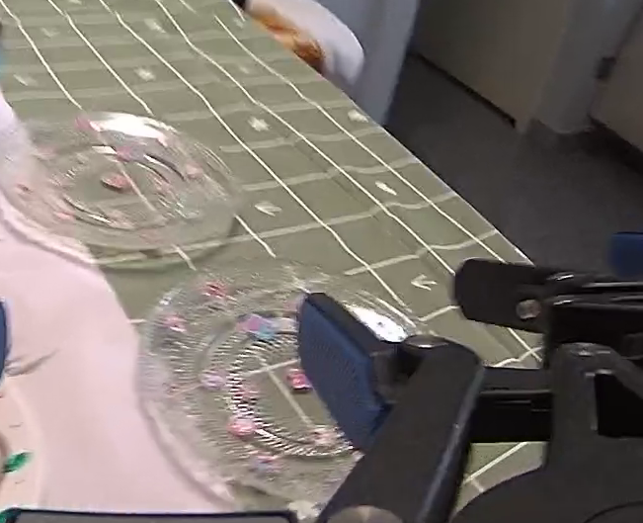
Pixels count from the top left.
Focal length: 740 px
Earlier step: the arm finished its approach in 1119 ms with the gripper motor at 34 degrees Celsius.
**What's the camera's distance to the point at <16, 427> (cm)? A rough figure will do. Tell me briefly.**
Estimated at 27 cm.

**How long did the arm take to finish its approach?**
The arm took 1119 ms to finish its approach.

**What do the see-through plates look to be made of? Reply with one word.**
Glass

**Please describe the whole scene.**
A black gripper with blue pads reaches over a table covered with a green cloth that has pale lines and small motifs. Two clear round plates with pink and blue decorations rest on the table beside something pale pink. Beyond the table there is a dark grey floor and a pale wall.

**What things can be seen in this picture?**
There are two clear plates with small colourful decorations, a green patterned tablecloth, a pale pink cloth or mat, and a black gripper with blue pads.

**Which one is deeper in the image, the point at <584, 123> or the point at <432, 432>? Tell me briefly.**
My answer is the point at <584, 123>.

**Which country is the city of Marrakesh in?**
Marrakesh is in Morocco.

